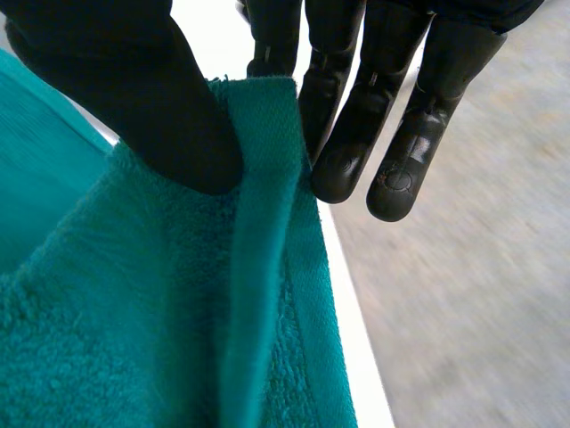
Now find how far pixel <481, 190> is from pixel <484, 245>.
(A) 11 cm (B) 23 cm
A
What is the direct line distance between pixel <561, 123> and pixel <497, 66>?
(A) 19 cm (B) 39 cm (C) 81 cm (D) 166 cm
A
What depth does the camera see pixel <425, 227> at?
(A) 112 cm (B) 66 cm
B
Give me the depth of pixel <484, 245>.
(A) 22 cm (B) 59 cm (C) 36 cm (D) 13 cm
B
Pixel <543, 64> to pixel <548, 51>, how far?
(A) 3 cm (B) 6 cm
A
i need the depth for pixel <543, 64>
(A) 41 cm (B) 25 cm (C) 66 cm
C
